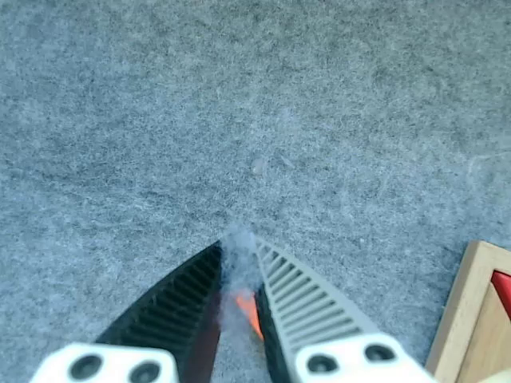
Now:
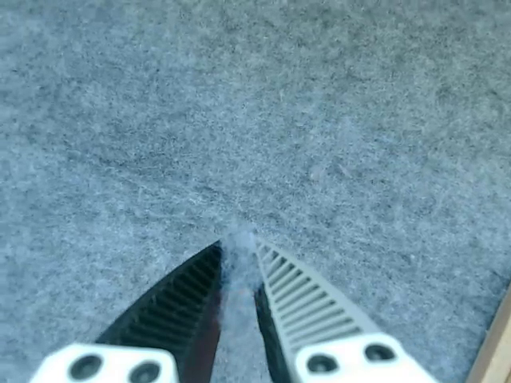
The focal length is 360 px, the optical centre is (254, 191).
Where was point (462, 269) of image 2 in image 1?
[412, 248]
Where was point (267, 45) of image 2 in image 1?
[201, 45]
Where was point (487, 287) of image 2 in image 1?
[439, 263]
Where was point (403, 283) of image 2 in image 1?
[356, 268]
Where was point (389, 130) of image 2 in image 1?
[328, 117]
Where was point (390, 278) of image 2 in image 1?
[342, 264]
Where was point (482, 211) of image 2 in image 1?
[428, 188]
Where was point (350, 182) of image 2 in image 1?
[294, 172]
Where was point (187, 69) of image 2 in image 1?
[121, 76]
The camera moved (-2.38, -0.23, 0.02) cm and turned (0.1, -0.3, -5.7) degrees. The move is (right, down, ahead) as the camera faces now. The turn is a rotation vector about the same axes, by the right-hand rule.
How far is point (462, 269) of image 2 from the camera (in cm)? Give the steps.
Same point in image 1: (412, 248)
Lens distortion: small
Corrected for the turn = (412, 248) rotated by (-0.1, 0.3, 5.7) degrees = (408, 264)
Disparity in x = 408 - 462 = -54 px
Pixels from centre = 408 - 254 = 154 px
Depth = (focal length * move right - pixels from centre * move ahead) / disparity = (360 * (-2.38) - 154 * 0.02) / (-54) = (-856.8 - 3.08) / (-54) = -859.88 / (-54) = 15.9 cm
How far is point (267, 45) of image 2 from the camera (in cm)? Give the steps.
Same point in image 1: (201, 45)
Lens distortion: small
Corrected for the turn = (201, 45) rotated by (-0.1, 0.3, 5.7) degrees = (218, 41)
Disparity in x = 218 - 267 = -49 px
Pixels from centre = 218 - 254 = -36 px
Depth = (focal length * move right - pixels from centre * move ahead) / disparity = (360 * (-2.38) - (-36) * 0.02) / (-49) = (-856.8 - (-0.72)) / (-49) = -856.08 / (-49) = 17.5 cm
